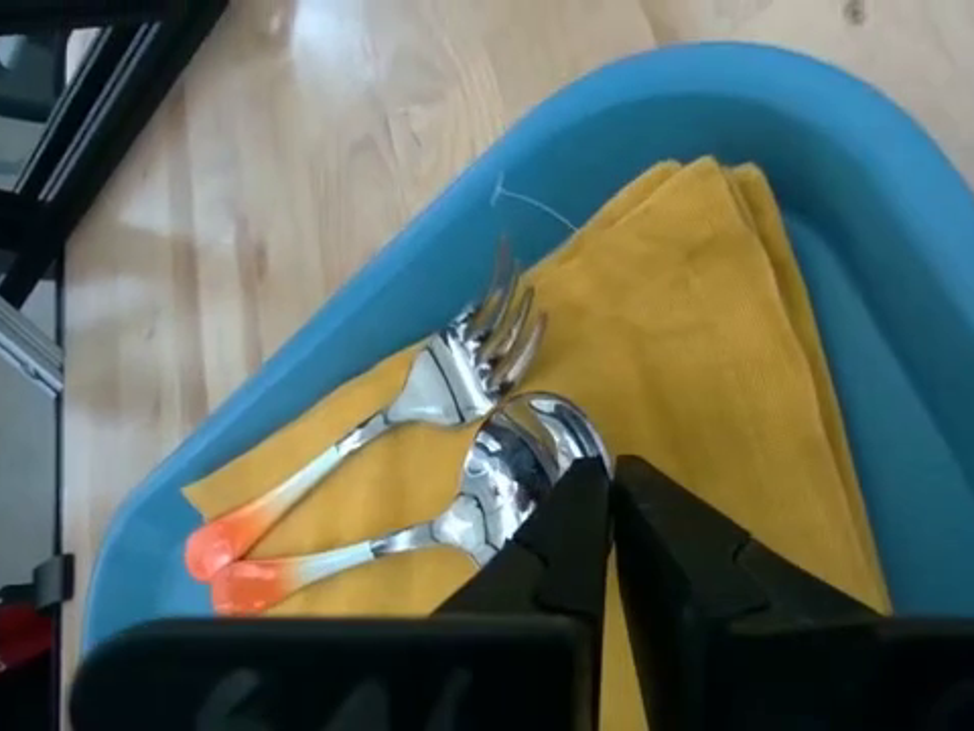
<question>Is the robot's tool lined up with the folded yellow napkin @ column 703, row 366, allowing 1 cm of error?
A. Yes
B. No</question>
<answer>B. No</answer>
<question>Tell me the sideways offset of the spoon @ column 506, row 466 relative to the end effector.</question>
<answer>left: 1.8 cm</answer>
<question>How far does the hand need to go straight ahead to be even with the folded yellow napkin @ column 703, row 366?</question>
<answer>1.3 cm</answer>
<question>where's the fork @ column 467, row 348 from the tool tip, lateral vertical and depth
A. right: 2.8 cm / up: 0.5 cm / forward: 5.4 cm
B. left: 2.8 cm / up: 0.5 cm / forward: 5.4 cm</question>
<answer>B. left: 2.8 cm / up: 0.5 cm / forward: 5.4 cm</answer>
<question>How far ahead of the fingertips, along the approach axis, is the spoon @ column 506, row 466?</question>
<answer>2.3 cm</answer>
